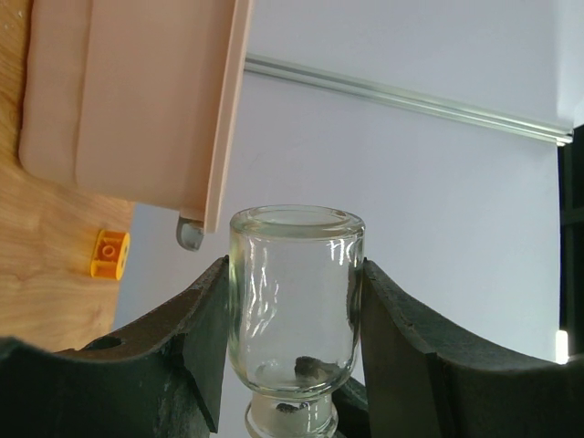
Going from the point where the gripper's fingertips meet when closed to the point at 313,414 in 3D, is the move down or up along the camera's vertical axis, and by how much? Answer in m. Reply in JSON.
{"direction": "down", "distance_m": 0.048}

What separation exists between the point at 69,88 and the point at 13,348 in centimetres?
28.4

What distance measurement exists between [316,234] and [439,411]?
0.063m

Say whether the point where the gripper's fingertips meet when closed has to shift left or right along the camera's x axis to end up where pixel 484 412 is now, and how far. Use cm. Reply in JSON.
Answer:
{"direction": "right", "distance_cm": 2.4}

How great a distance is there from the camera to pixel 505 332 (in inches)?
32.93

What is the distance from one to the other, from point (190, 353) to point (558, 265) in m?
1.025

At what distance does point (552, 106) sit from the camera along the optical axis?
34.29 inches

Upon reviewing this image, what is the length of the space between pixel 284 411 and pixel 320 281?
0.160 feet

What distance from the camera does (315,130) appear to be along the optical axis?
81.8cm

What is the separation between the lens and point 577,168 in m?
2.258

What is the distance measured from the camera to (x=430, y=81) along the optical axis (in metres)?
0.833

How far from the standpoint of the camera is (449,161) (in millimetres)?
865

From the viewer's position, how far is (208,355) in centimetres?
9.7

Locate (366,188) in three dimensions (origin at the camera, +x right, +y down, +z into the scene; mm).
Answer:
(155, -64, 822)

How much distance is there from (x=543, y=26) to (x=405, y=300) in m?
0.841

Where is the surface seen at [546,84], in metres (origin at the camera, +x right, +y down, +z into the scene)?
(0.540, -0.286, 0.820)

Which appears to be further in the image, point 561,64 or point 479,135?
point 479,135

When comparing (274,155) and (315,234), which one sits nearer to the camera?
(315,234)

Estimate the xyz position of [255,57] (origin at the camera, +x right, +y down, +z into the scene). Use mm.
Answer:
(-72, -327, 798)

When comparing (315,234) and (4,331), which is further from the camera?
(4,331)

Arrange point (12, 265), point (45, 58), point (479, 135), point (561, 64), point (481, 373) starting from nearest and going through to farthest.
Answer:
point (481, 373) → point (45, 58) → point (12, 265) → point (561, 64) → point (479, 135)

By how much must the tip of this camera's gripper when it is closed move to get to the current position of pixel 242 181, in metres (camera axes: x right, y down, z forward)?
(-0.099, -0.093, 0.625)

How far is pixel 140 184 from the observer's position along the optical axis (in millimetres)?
280

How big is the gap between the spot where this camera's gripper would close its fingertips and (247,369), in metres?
0.041

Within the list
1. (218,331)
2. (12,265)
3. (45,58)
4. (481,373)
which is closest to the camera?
(481,373)

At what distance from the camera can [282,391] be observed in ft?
0.407

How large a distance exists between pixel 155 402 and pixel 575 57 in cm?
97.3
